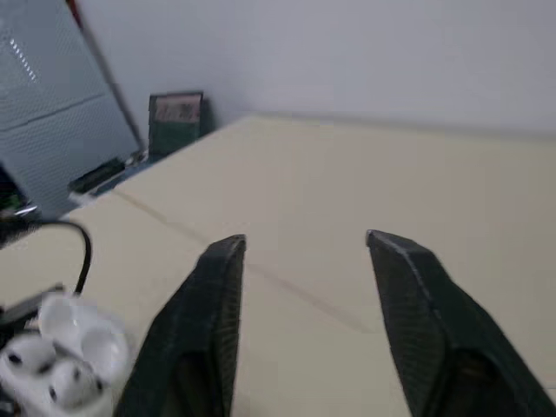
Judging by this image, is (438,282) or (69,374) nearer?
(438,282)

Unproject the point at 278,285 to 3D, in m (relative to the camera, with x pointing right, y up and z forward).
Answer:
(0.000, -0.084, 0.374)

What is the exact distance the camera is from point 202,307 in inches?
2.56

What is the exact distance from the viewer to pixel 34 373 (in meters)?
0.130

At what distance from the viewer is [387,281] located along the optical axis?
0.087 meters

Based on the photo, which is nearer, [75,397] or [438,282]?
[438,282]

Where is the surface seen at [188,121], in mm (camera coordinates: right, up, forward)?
(-287, 283, 1076)

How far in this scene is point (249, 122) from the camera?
88.7cm

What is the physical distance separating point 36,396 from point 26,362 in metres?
0.017

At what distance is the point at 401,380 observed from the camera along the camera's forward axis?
3.06 inches

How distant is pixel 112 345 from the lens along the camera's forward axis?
134mm

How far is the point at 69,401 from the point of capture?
12.0 cm

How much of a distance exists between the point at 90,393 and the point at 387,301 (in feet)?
0.379

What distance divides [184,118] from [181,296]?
3.632 ft

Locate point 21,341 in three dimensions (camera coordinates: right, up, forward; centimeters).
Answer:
(-10.6, -5.5, 13.8)

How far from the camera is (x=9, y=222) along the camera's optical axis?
0.204m

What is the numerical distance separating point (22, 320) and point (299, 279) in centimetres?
24.9

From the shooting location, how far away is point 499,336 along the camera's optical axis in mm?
63

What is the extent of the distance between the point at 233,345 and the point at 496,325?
5.3 cm

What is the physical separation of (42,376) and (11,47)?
1501 millimetres
